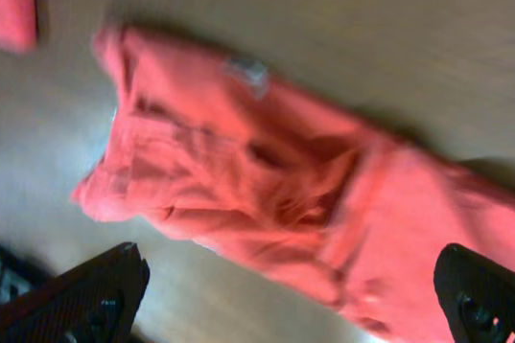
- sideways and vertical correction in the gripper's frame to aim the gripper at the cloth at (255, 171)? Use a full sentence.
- To line the gripper up with the cloth at (255, 171) in its own frame, it should move 3.2 cm to the left and 5.0 cm down.
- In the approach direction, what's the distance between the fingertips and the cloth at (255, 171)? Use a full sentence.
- The fingertips would come level with the cloth at (255, 171) after a forward move of 18.7 cm.
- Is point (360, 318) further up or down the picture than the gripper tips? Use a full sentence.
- In the picture, point (360, 318) appears further down.
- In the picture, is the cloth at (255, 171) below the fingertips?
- No.
